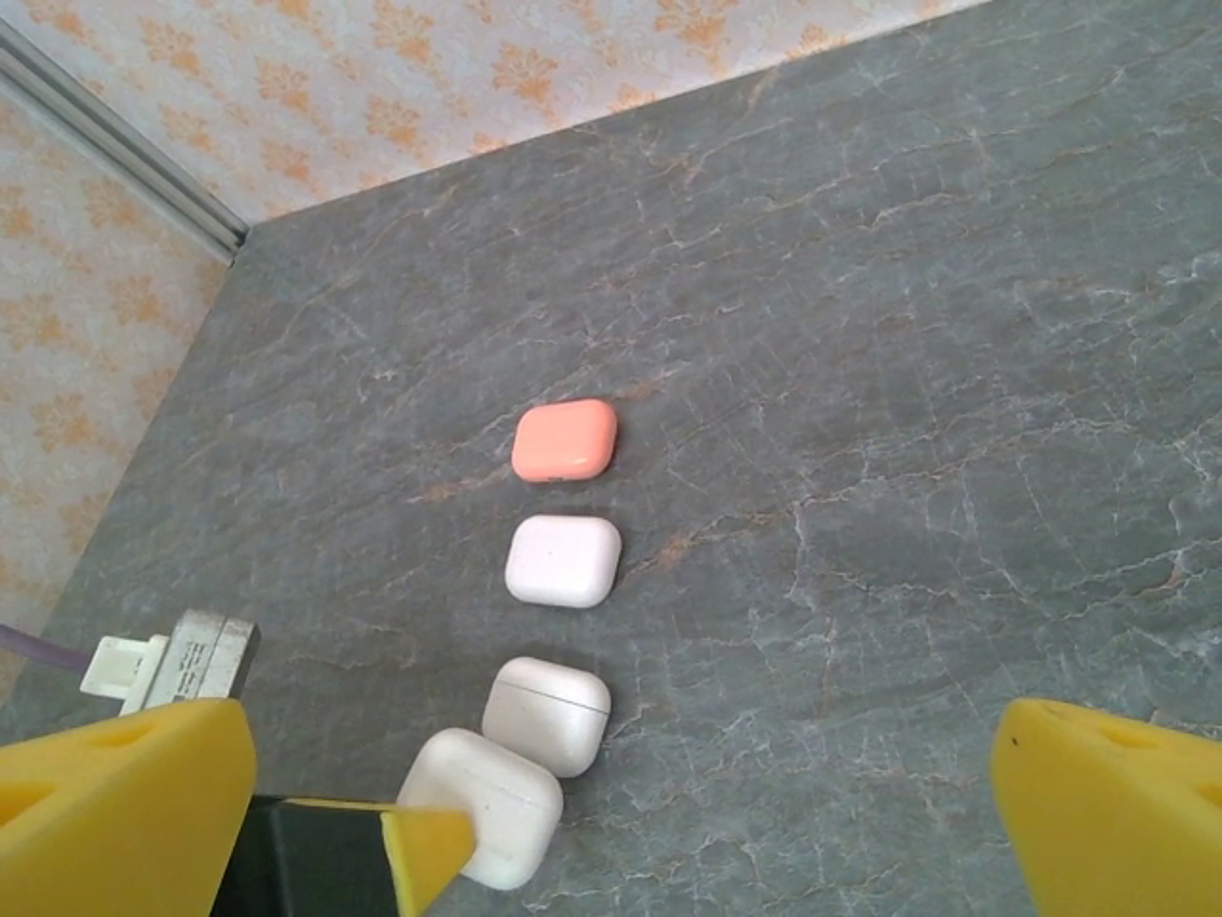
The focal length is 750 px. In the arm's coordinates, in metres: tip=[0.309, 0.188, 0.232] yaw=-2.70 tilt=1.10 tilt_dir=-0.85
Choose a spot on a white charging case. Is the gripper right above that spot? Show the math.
White charging case: at (562, 562)
Spot straight below the gripper: (919, 856)
Offset right in the image: about -0.135 m
Offset up in the image: about 0.128 m
Image right, in the arm's axes = (cos(yaw), sin(yaw)) = (cos(-2.70), sin(-2.70)) = (-0.904, -0.427)
Image up, in the arm's axes = (-sin(yaw), cos(yaw)) = (0.427, -0.904)
Move = offset right * image right + offset up * image up = -0.135 * (-0.904, -0.427) + 0.128 * (0.427, -0.904) = (0.177, -0.058) m
Target = tip + move = (0.309, 0.188) + (0.177, -0.058) = (0.486, 0.130) m
Distance to move = sqrt(0.177^2 + (-0.058)^2) = 0.186 m
Lined up (within 0.02 m)? 0.186 >= 0.02, so no
